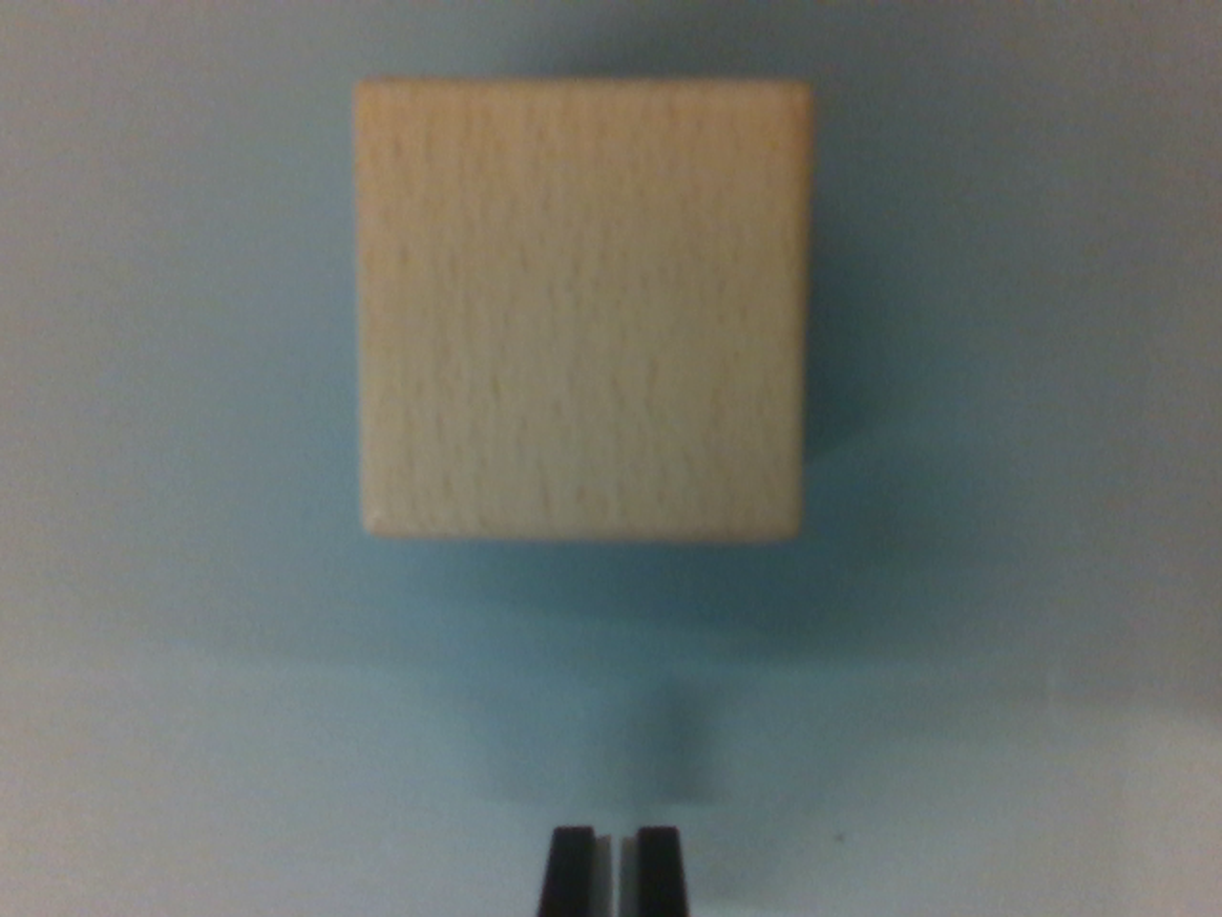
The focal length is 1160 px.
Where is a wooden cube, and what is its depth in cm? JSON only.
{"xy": [583, 247], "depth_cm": 11.2}
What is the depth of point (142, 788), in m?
0.164
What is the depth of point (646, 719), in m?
0.163
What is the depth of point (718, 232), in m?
0.112
